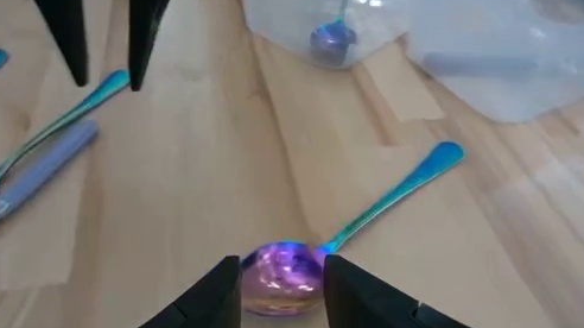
**How big is the gap between the gripper tips and the iridescent spoon at (283, 276)? (in centimetres) A rough figure will do. Leave out the unit.**
8

